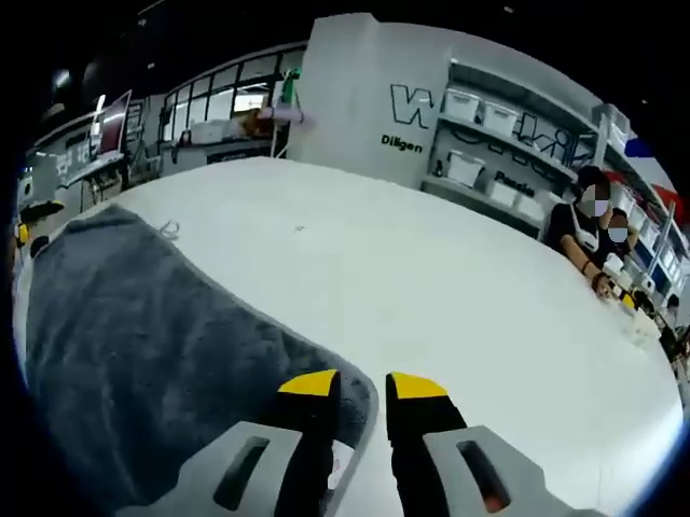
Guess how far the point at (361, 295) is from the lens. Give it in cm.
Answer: about 24.0 cm
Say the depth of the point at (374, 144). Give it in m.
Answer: about 2.281 m
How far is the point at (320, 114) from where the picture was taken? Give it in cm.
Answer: about 220.4 cm
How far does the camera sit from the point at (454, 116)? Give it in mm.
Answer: about 1373 mm
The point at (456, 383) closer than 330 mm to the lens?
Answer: yes
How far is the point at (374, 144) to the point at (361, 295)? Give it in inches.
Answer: about 98.2 in
